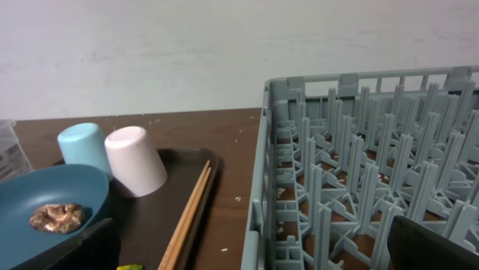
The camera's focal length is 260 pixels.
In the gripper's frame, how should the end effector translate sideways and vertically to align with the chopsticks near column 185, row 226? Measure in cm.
8.5 centimeters left, then 14.8 centimeters down
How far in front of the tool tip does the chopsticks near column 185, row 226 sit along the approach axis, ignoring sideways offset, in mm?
171 millimeters
